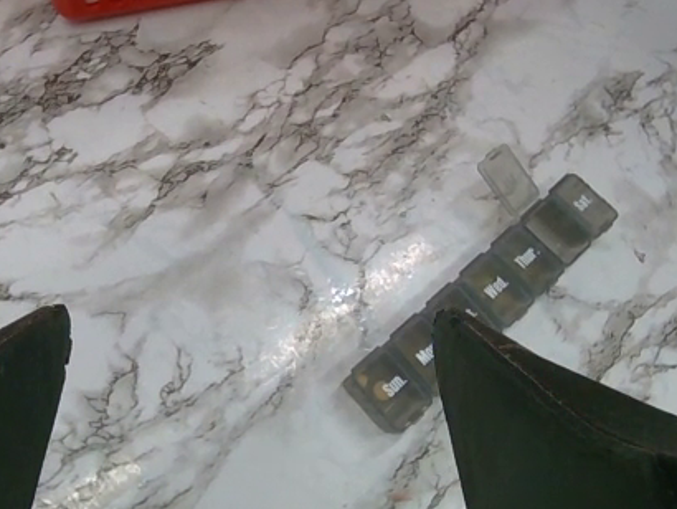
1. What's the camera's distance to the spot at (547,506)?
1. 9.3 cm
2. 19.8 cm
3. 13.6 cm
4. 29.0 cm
1. 9.3 cm
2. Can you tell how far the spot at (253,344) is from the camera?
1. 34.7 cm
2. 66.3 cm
1. 34.7 cm
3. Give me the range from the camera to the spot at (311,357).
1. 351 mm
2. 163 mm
1. 351 mm
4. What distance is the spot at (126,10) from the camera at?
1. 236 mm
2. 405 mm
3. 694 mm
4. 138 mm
2. 405 mm
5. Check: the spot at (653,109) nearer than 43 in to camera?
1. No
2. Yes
2. Yes
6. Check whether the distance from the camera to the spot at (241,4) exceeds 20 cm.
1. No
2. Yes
2. Yes
